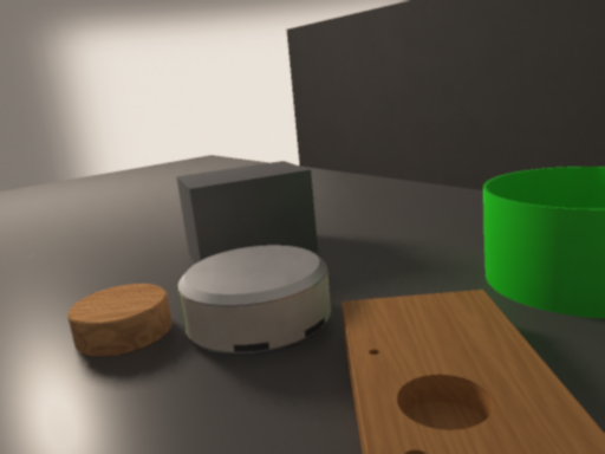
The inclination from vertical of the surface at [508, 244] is 1 deg.
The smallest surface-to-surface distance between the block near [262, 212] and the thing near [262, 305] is 57 millimetres.
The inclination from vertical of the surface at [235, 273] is 90 deg.
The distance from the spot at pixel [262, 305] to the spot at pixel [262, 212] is 149 millimetres.
